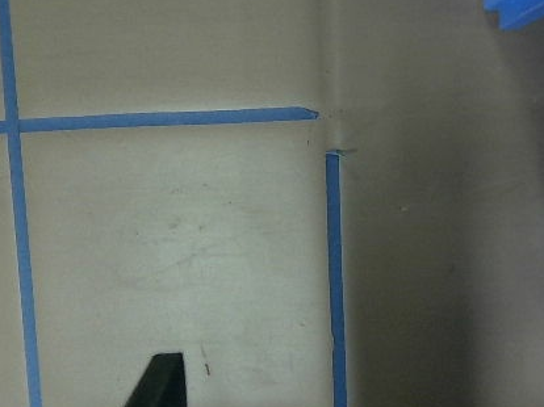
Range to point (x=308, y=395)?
~47.5 cm.

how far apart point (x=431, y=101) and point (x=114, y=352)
~30.8 cm.

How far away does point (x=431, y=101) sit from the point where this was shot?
~43.3 cm.

